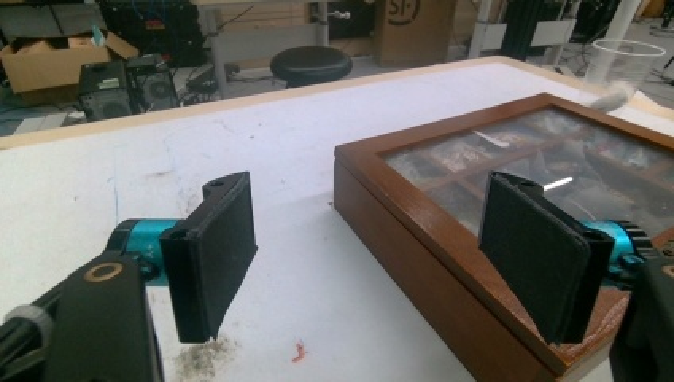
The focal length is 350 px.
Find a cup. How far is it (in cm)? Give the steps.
Position in the image: (623, 59)
Edges: (614, 109), (630, 42)
Size in the image = √((630 − 614)² + (109 − 42)²) = 69 px
Real size ≈ 8.2 cm
Distance from the camera = focal length × real size ÷ size in the image = 350 × 8.2 ÷ 69 = 41.6 cm
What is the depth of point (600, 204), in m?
0.231
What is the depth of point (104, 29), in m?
2.224
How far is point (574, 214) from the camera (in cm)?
22.1
